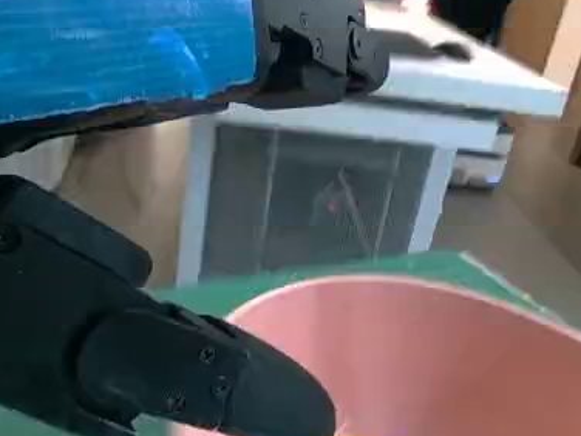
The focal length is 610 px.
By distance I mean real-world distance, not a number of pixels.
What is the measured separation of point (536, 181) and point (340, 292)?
304.8cm

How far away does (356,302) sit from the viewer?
11.59 inches

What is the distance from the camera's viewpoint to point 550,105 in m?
1.172

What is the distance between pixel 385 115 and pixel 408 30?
0.389m

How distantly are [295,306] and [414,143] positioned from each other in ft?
3.060

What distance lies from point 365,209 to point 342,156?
131 mm

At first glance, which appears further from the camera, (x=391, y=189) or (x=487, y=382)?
(x=391, y=189)

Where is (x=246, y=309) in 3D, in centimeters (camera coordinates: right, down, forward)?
(-1.8, 3.6, 24.5)

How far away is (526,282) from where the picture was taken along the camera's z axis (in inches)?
82.93

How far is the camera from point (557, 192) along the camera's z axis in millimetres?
2983

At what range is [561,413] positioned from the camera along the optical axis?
283 millimetres

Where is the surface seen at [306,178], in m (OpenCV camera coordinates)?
(0.032, -0.080, 1.218)

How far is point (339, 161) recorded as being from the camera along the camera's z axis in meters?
1.220

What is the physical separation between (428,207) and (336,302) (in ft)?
3.083

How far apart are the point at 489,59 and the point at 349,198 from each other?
45.8cm

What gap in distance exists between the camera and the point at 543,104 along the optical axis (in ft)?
3.829

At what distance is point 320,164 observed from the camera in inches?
47.76

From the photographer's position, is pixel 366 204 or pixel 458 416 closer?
pixel 458 416

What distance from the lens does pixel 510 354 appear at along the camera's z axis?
29.9cm

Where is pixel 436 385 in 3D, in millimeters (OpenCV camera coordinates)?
(71, 81, 305)
